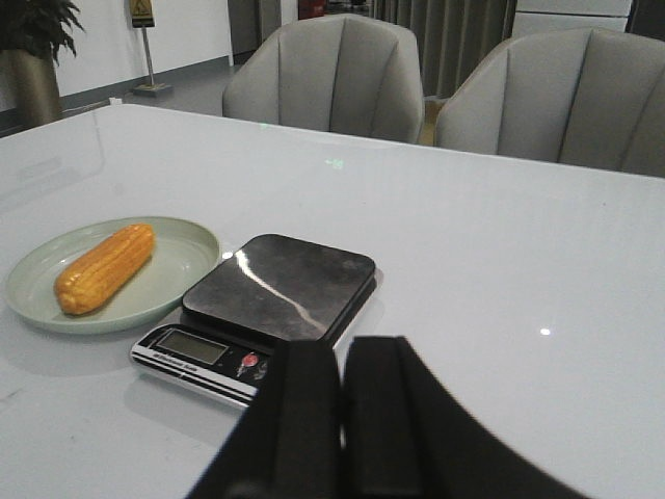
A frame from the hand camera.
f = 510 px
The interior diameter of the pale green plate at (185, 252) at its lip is 18.9 cm.
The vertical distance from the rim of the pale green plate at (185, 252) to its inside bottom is 2.1 cm.
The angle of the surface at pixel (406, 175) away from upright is 90°.
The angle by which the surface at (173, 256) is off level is 5°.
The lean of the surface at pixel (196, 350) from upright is 88°.
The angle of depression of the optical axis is 30°.
